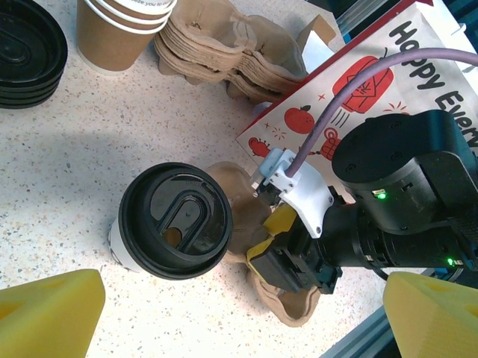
If you stood behind the camera looking the way it points, which hand would be on the side of the bag at (414, 87): right or left?
Right
If the gripper must move toward the black lid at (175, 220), should it shift left or right in this view?
Left
